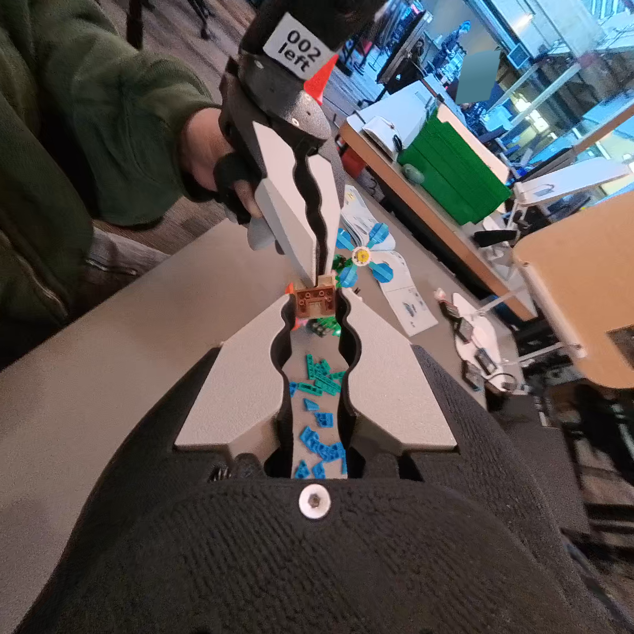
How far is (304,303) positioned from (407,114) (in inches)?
53.15

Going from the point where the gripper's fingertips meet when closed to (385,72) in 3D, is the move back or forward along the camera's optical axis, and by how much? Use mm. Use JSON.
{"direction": "forward", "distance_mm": 1202}

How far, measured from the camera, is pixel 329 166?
19.0 centimetres

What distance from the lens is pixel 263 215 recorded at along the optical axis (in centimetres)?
17.1

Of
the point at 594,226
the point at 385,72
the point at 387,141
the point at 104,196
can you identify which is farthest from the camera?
the point at 385,72

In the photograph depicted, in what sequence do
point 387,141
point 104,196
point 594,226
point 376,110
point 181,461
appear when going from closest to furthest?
point 181,461
point 104,196
point 594,226
point 387,141
point 376,110

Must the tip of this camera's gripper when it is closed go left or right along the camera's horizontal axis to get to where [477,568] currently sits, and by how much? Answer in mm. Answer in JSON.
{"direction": "right", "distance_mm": 26}

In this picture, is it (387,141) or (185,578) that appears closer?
(185,578)

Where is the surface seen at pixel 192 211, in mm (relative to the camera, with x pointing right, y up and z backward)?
(-578, 489, -1237)

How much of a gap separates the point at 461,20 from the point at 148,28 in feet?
18.736

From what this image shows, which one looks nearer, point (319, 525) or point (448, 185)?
point (319, 525)

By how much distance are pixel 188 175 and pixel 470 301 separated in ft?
2.449

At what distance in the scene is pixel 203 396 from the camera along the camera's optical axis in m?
0.076

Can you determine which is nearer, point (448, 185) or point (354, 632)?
point (354, 632)

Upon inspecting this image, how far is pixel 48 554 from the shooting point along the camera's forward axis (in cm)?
16.4

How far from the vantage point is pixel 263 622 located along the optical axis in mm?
38

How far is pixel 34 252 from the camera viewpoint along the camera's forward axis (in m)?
0.207

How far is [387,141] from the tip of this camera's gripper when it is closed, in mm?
703

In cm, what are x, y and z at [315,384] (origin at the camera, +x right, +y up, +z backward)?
(-0.1, -8.2, -32.6)

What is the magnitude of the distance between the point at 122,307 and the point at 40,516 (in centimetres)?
15.8

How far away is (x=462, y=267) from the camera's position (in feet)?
2.506

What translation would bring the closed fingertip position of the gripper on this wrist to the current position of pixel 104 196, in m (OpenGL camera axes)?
(-0.203, 0.102, -0.101)

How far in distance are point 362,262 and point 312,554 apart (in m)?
0.362

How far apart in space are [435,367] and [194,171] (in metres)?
0.236

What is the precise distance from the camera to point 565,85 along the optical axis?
4786 mm

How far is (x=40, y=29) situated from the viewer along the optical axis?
195 millimetres

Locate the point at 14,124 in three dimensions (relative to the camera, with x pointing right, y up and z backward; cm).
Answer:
(-18.0, 11.5, -15.9)
